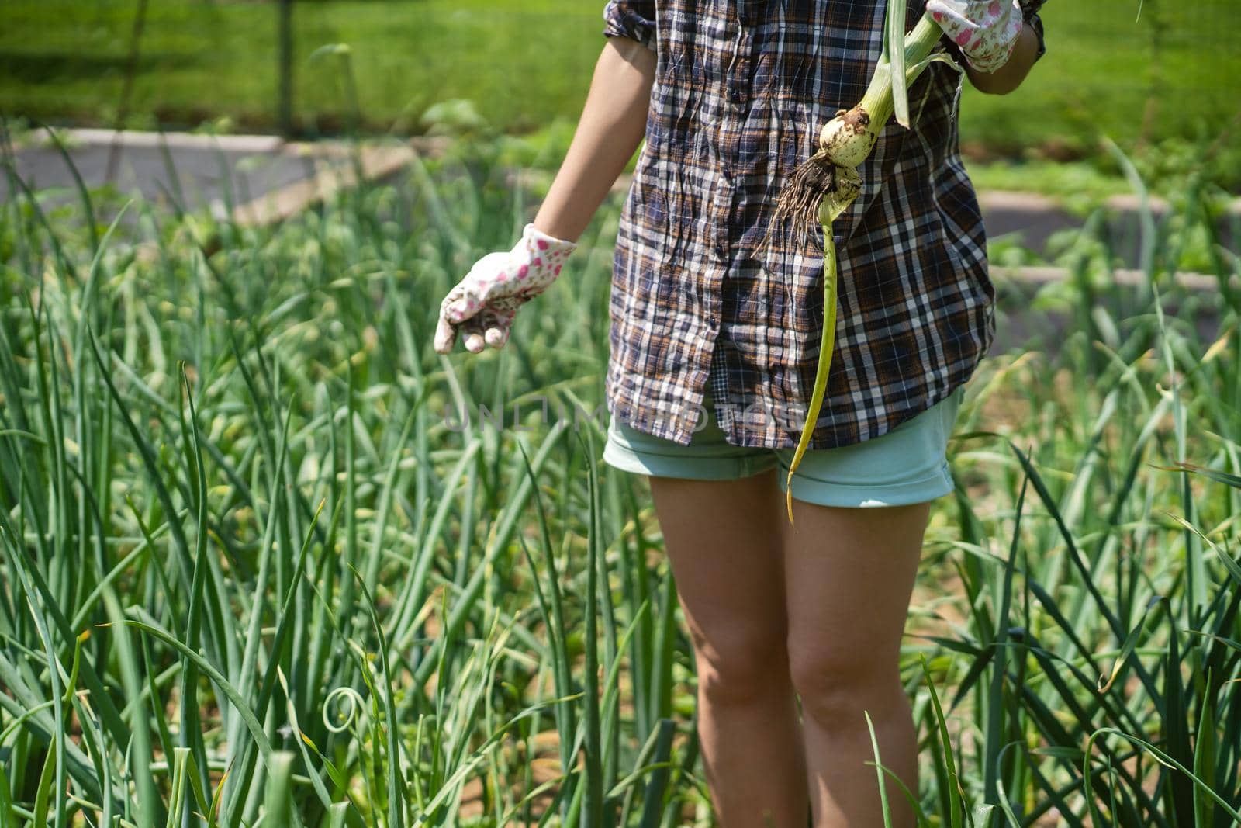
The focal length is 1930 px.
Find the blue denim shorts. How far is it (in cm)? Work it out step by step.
Location: (817, 471)
Edges: (603, 455), (946, 463)
Span in pixels = sqrt((946 - 603)**2 + (463 - 455)**2) = 343 px
Real span ~ 35.9 cm
Distance from the camera = focal length * real span / span in pixels = 1930 * 35.9 / 343 = 202.0 cm
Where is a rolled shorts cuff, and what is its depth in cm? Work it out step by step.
Location: (868, 490)
Edges: (779, 490), (955, 486)
Span in pixels = sqrt((955 - 779)**2 + (490 - 486)**2) = 176 px
Real span ~ 18.2 cm
Distance from the camera = focal length * real span / span in pixels = 1930 * 18.2 / 176 = 199.6 cm
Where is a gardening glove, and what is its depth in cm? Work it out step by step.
Location: (499, 291)
Edges: (436, 349), (558, 238)
Span in pixels = sqrt((558 - 436)**2 + (349 - 238)**2) = 165 px
Real span ~ 18.9 cm
Distance from the camera = focal length * real span / span in pixels = 1930 * 18.9 / 165 = 221.1 cm
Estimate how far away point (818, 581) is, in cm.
203.8
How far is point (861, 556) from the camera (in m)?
2.020
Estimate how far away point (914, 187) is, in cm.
200.2
